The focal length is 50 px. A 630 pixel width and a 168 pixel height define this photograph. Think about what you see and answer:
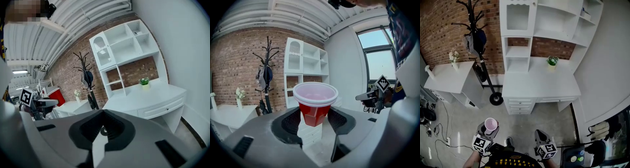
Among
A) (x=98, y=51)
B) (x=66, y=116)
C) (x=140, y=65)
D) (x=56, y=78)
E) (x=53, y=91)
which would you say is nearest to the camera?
(x=53, y=91)

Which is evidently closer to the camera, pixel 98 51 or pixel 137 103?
pixel 137 103

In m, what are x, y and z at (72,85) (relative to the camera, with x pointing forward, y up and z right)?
(1.577, -0.053, -1.023)

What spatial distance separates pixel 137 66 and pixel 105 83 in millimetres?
702

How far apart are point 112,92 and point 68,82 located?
59.22 inches

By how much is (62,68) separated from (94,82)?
144.2cm

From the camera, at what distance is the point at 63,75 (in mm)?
1674

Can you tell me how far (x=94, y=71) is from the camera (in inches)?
49.45

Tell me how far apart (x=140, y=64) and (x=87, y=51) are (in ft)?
4.095

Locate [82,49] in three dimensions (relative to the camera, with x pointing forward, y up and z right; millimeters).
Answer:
(1269, 936, -608)

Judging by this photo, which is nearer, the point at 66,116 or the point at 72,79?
the point at 66,116

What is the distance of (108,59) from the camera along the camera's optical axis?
0.793 metres

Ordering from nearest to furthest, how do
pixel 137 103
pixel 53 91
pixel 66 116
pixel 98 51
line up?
pixel 53 91
pixel 137 103
pixel 98 51
pixel 66 116

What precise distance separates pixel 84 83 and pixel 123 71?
2.534 feet

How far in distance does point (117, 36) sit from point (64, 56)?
1783mm

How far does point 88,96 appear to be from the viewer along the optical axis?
97.8 cm

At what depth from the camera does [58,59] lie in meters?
1.691

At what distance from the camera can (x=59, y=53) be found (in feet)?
4.862

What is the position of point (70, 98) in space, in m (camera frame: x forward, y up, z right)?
(1.720, -0.498, -1.225)

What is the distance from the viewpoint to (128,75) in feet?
3.398

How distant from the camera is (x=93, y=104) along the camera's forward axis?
95.7cm

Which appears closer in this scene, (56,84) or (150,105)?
(150,105)

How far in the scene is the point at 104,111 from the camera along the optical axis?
98mm
